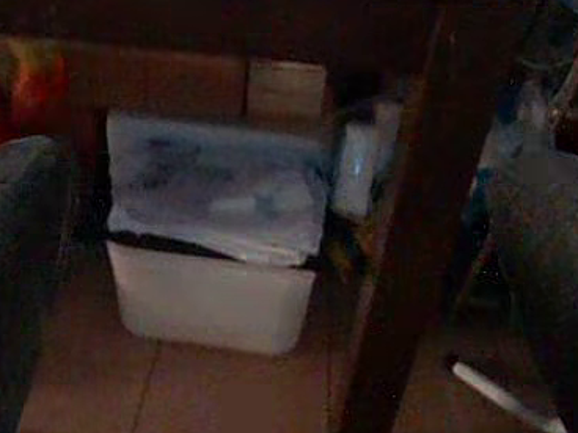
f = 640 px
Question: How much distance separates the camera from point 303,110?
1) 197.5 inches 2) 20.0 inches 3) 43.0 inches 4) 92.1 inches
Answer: 3)

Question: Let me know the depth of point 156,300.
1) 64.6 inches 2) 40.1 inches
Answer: 2)

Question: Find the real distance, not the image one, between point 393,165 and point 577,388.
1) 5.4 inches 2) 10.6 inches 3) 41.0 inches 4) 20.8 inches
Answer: 4)

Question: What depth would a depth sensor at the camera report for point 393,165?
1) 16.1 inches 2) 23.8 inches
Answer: 2)

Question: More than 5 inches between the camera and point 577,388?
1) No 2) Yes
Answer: 1)

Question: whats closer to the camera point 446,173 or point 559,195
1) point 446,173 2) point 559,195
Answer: 2)

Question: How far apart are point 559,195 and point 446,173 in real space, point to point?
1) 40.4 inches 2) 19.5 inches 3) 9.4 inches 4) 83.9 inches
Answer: 2)

